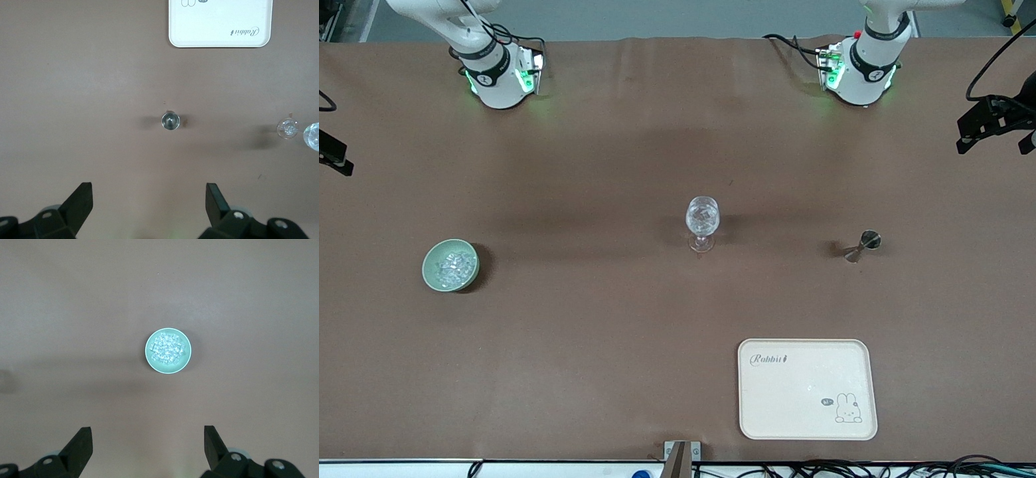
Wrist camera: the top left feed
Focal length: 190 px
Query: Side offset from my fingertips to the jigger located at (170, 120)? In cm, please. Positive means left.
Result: -3.5
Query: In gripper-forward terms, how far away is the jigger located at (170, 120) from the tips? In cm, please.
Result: 36.1
